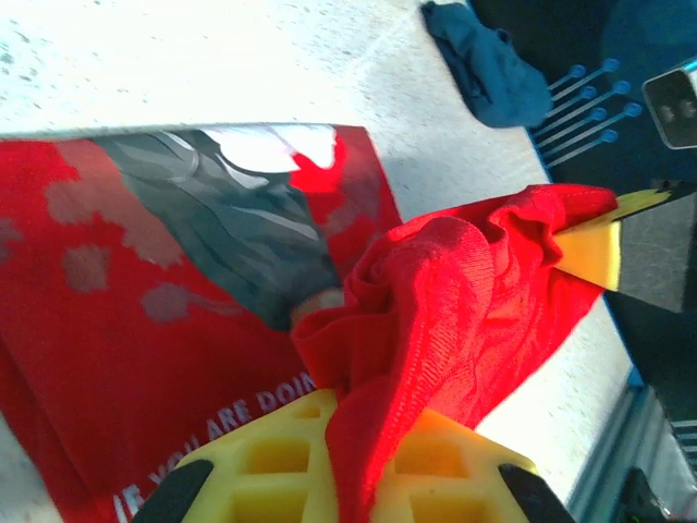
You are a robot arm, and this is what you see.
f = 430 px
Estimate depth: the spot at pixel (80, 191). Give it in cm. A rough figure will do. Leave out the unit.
16
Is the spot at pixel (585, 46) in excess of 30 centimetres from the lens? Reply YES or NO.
YES.
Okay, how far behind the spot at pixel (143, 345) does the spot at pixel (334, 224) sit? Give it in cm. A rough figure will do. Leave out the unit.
7
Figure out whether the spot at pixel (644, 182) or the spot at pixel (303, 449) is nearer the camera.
spot at pixel (303, 449)
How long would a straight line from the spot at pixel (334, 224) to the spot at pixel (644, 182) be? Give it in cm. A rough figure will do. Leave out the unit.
57
